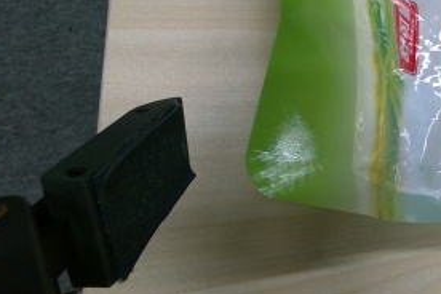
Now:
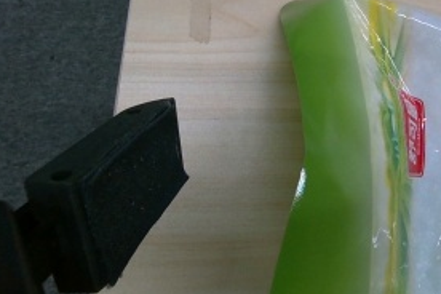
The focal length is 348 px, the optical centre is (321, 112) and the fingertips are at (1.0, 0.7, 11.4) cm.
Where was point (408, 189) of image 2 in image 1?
[398, 83]
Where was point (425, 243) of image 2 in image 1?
[418, 138]
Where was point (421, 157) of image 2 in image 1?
[413, 56]
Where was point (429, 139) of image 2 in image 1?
[422, 39]
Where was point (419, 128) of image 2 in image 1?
[412, 28]
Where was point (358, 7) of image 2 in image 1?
out of view
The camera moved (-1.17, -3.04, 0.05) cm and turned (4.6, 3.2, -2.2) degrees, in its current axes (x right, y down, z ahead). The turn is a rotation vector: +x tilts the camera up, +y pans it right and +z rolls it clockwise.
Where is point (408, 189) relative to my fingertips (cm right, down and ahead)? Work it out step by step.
In image 1: (398, 83)
Lens distortion: small
Without the rotation = (398, 83) rotated by (-4.6, -3.2, 2.2) degrees = (378, 114)
Parallax in y = 114 − 189 = -75 px
Pixels from centre = 114 − 112 = 2 px
Depth = (focal length × move down − pixels from centre × move ahead) ÷ parallax = (348 × (-3.04) − 2 × 0.05) ÷ (-75) = (-1057.92 − 0.1) ÷ (-75) = -1058.02 ÷ (-75) = 14.1 cm
Right of the camera = (x − centre x) × depth ÷ focal length = (408 − 321) × 14.1 ÷ 348 = 3.5 cm
Down from the camera = (y − centre y) × depth ÷ focal length = (189 − 112) × 14.1 ÷ 348 = 3.1 cm
Offset = (right, down, depth) − fingertips = (3.5, 3.1, 14.1) − (1.0, 0.7, 11.4) = (2.5, 2.4, 2.7) cm
Between the fingers? no
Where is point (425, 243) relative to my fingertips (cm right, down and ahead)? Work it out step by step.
In image 1: (418, 138)
Lens distortion: small
Without the rotation = (418, 138) rotated by (-4.6, -3.2, 2.2) degrees = (397, 169)
Parallax in y = 169 − 243 = -74 px
Pixels from centre = 169 − 112 = 57 px
Depth = (focal length × move down − pixels from centre × move ahead) ÷ parallax = (348 × (-3.04) − 57 × 0.05) ÷ (-74) = (-1057.92 − 2.85) ÷ (-74) = -1060.77 ÷ (-74) = 14.3 cm
Right of the camera = (x − centre x) × depth ÷ focal length = (425 − 321) × 14.3 ÷ 348 = 4.3 cm
Down from the camera = (y − centre y) × depth ÷ focal length = (243 − 112) × 14.3 ÷ 348 = 5.4 cm
Offset = (right, down, depth) − fingertips = (4.3, 5.4, 14.3) − (1.0, 0.7, 11.4) = (3.3, 4.7, 2.9) cm
Between the fingers? no
